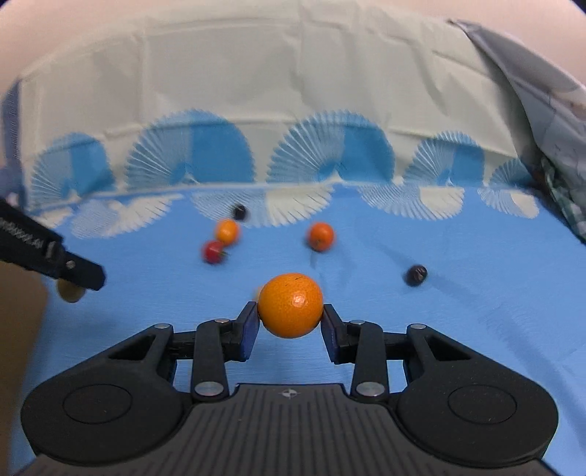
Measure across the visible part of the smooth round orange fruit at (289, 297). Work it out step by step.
Actual span ≈ 3.3 cm
Edge pixels: (287, 273), (293, 338)
Span in the image = √((293 − 287)² + (338 − 273)²) = 65 px
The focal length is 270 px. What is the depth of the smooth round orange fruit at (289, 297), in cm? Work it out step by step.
Depth = focal length × actual span ÷ span in the image = 270 × 3.3 ÷ 65 = 13.7 cm
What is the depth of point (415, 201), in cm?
49.0
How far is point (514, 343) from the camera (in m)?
0.22
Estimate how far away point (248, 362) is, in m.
0.24
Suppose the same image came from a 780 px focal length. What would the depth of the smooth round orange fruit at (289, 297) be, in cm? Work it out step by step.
Depth = focal length × actual span ÷ span in the image = 780 × 3.3 ÷ 65 = 39.6 cm
